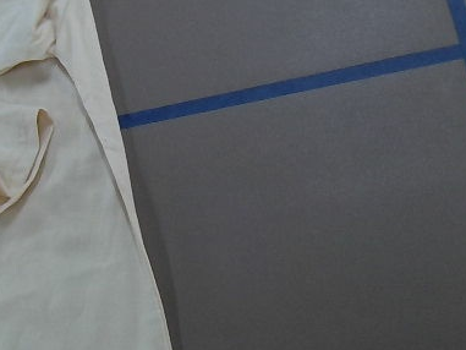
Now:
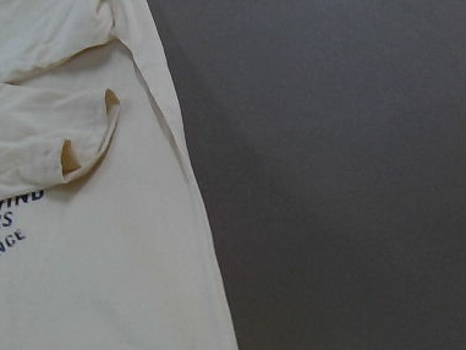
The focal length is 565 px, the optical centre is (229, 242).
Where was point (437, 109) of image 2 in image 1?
[454, 335]
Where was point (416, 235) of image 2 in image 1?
out of view
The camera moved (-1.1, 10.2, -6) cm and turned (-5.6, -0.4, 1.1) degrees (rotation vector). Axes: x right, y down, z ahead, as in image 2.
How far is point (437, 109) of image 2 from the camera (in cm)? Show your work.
Match in image 1: (454, 335)
Lens distortion: small
Without the rotation = (454, 335) rotated by (5.6, 0.4, -1.1) degrees = (457, 275)
Disparity in y = 275 - 109 = 166 px
Pixels from centre = 275 - 242 = 33 px
Depth = (focal length · move down - pixels from centre · move ahead) / disparity = (565 · 10.2 - 33 · (-6)) / 166 = (5763 - (-198)) / 166 = 5961 / 166 = 35.9 cm
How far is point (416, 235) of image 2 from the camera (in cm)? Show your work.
Match in image 1: out of view, so can't triangulate
Depth ≈ 34.7 cm
